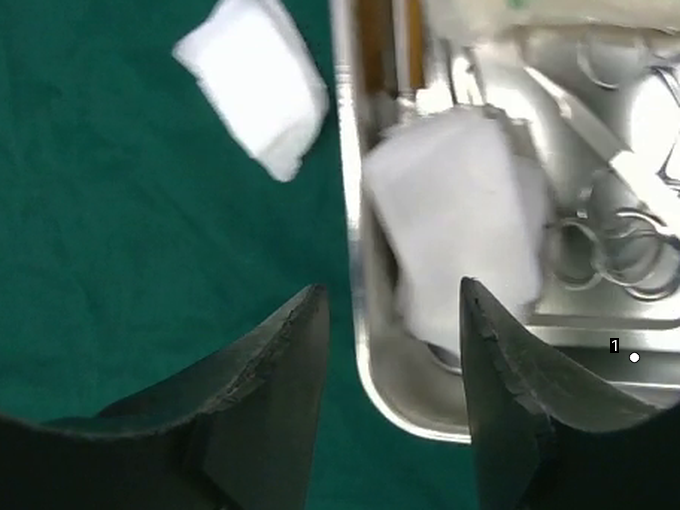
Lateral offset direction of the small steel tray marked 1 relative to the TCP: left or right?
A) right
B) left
A) right
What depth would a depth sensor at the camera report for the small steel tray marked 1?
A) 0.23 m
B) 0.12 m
A) 0.23 m
